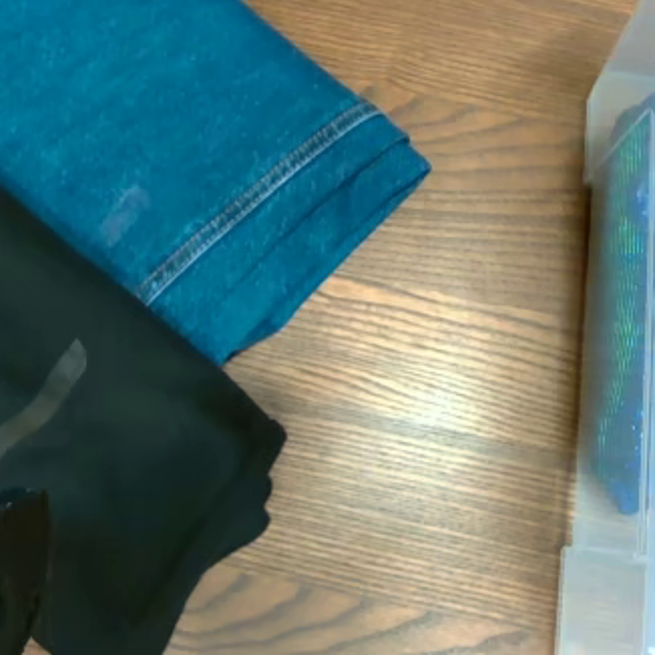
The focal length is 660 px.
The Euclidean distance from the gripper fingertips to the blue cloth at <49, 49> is 32.4 cm.
